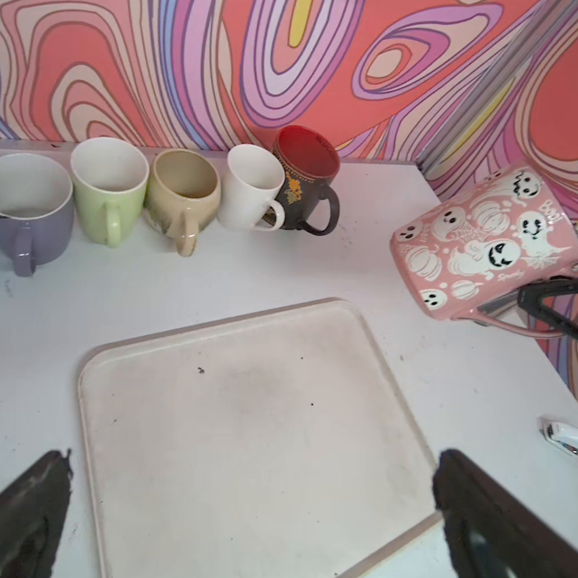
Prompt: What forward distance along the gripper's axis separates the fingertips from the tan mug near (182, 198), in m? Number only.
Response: 0.369

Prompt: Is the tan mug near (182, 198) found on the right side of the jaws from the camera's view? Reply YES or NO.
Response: NO

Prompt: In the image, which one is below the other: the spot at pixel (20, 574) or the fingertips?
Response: the spot at pixel (20, 574)

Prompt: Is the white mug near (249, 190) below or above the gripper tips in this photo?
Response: above

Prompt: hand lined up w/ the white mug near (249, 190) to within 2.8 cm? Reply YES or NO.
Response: NO

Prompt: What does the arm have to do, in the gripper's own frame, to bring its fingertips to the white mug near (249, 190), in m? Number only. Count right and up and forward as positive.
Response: (0.003, -0.054, 0.409)

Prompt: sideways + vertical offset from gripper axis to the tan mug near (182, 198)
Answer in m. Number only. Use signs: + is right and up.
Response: (-0.077, -0.051)

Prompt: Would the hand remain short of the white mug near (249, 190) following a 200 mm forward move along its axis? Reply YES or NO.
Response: YES

